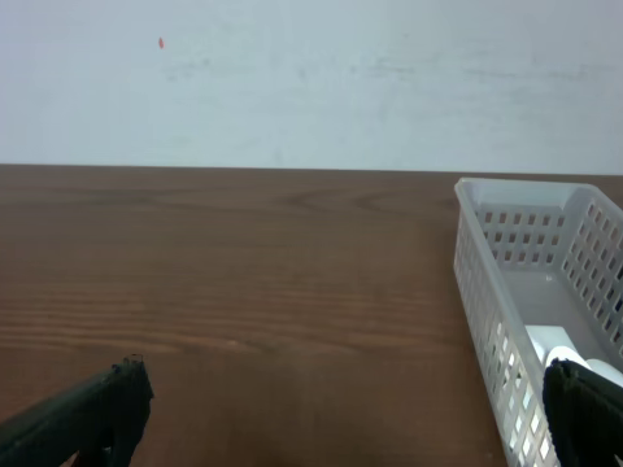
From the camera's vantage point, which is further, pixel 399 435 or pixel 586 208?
pixel 586 208

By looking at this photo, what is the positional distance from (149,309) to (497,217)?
1.031ft

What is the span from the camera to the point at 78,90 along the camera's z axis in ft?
1.84

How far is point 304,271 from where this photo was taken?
40.7cm

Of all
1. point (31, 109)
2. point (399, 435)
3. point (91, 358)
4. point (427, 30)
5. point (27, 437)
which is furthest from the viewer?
point (31, 109)

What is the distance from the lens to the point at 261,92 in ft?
1.80

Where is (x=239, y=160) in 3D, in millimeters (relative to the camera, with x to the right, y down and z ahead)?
(-100, -103, 603)

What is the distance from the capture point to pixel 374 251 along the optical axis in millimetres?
435

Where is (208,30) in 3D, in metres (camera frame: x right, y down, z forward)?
(-0.122, -0.243, 0.511)

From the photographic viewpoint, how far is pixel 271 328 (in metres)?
0.34

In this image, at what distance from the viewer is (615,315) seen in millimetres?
307

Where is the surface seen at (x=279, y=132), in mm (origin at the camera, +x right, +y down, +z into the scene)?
(-42, -136, 578)

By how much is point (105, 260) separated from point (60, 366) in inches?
5.28

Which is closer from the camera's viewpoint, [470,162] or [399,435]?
[399,435]

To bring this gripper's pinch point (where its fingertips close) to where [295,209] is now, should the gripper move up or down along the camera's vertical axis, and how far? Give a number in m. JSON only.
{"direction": "up", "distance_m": 0.063}

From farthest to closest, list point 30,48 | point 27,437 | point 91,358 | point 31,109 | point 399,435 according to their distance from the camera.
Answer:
point 31,109 > point 30,48 > point 91,358 > point 399,435 > point 27,437

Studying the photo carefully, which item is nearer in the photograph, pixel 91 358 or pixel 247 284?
pixel 91 358

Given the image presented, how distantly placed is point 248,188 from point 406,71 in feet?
0.83

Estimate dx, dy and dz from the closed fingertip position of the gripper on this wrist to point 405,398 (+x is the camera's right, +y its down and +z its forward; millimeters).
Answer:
(58, 79, 187)

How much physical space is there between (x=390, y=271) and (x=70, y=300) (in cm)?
28.4

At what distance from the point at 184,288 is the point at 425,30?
0.40 meters

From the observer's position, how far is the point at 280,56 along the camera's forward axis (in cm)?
52.3

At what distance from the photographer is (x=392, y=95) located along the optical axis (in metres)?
0.54

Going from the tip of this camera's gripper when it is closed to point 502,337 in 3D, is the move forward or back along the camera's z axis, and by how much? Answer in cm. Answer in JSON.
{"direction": "forward", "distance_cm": 14.9}

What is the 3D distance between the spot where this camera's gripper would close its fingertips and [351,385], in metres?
0.21

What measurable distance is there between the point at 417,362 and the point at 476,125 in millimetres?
381

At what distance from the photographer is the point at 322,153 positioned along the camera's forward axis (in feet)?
1.94
